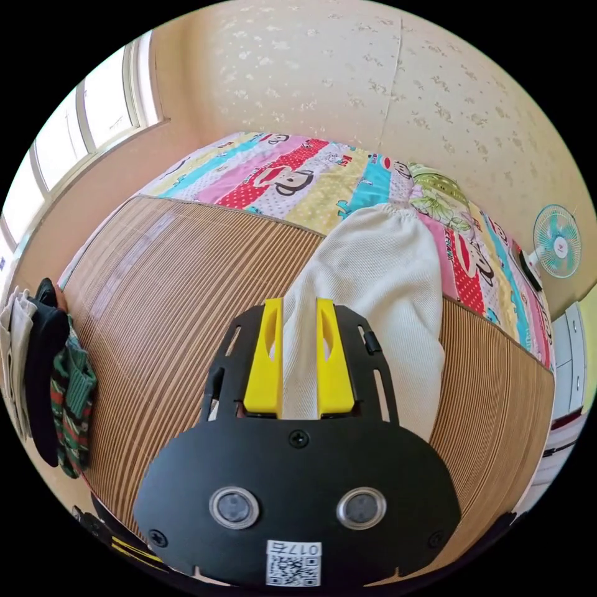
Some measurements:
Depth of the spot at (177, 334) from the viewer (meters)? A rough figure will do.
0.24 meters
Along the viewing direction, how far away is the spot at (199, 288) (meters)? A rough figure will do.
0.28 meters
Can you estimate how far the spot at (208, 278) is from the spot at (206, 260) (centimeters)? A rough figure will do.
5 centimeters
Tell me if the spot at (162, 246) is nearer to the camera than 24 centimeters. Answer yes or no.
no
